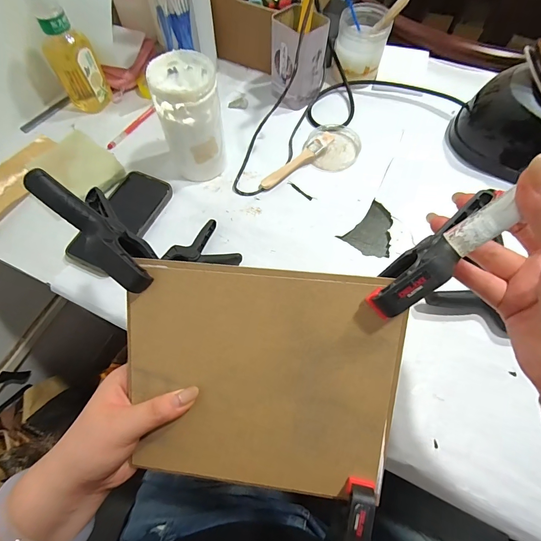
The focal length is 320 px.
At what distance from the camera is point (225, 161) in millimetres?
521

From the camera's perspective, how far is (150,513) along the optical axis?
0.416 m

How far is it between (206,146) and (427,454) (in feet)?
1.520

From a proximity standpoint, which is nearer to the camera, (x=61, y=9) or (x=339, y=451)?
(x=339, y=451)

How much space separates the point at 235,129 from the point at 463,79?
410mm

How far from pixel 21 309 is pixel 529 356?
0.888 metres

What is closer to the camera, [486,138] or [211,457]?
[211,457]

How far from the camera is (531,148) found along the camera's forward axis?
0.561m

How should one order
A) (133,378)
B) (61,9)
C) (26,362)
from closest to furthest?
1. (133,378)
2. (61,9)
3. (26,362)

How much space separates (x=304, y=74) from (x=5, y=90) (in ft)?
1.531

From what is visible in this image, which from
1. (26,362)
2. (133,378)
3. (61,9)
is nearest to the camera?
(133,378)

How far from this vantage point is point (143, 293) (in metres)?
0.241

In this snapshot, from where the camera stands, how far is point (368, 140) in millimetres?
550

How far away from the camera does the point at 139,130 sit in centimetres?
56.0

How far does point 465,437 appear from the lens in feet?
1.095

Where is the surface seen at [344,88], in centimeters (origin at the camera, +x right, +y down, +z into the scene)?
(13.1, -32.0, 60.0)

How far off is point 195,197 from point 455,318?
0.390 m

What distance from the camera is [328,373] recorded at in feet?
0.765

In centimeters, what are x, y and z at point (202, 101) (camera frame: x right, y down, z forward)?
(-8.4, -20.3, 40.2)

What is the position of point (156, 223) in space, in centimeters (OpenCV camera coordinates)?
(-16.5, -6.5, 46.1)

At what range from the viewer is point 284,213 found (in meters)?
0.475

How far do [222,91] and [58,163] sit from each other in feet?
0.993

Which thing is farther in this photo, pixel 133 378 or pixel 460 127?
pixel 460 127
